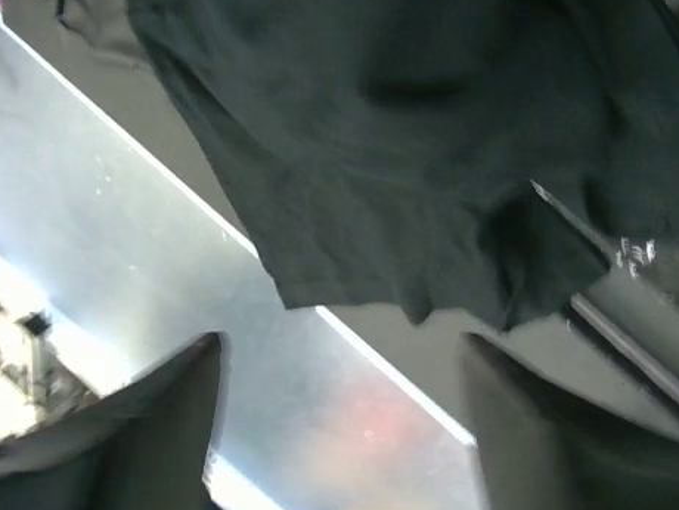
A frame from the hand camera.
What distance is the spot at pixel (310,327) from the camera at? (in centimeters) The camera is 39.4 centimeters from the spot at pixel (310,327).
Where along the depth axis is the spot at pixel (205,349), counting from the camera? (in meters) About 0.134 meters from the camera.
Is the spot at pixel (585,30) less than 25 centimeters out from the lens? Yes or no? yes
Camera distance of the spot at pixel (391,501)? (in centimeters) The camera is 47.4 centimeters from the spot at pixel (391,501).
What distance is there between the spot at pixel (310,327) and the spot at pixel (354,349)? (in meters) Around 0.035 meters.
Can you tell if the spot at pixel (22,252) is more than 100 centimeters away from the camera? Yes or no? no
